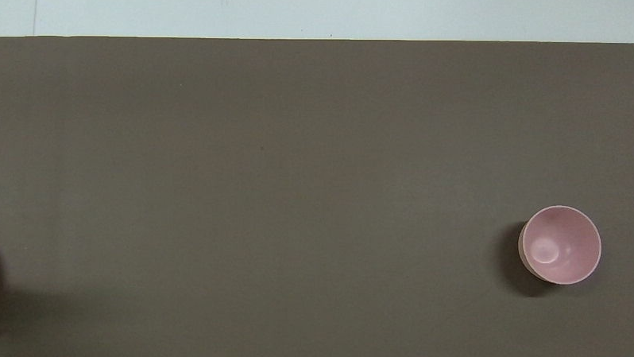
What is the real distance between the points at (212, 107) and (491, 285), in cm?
54.4
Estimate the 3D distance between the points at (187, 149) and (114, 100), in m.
0.150
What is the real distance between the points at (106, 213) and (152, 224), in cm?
7.6
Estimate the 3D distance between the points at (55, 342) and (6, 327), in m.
0.078
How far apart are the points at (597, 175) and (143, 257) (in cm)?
75.8
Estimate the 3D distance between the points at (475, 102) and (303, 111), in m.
0.293
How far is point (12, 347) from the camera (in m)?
0.849
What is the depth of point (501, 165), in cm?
90.1
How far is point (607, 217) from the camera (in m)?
0.892
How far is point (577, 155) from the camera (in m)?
0.905
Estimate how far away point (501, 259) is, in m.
0.883
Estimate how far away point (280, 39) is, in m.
0.935
